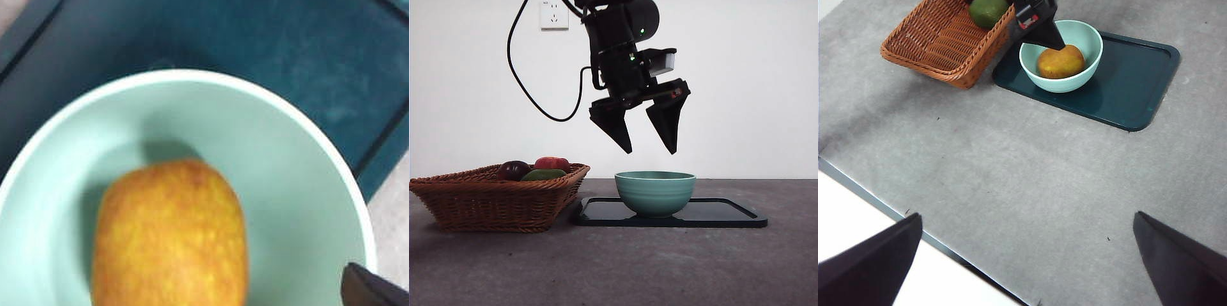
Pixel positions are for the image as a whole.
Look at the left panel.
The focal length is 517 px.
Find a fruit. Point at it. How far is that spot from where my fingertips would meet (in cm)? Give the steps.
Where the fingertips would meet: pixel (157, 280), depth ≈ 12.3 cm
Fruit: pixel (170, 263), depth ≈ 17.1 cm
Ahead = object depth - fingertip depth = 17.1 - 12.3 = 4.8 cm
Right of the fingertips ≈ 0.5 cm
Down from the fingertips ≈ 0.6 cm
Distance = √(ahead² + right² + down²) = √(4.8² + 0.5² + 0.6²) = 4.9 cm
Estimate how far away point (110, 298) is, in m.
0.176
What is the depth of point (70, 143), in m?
0.194
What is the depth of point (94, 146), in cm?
20.6
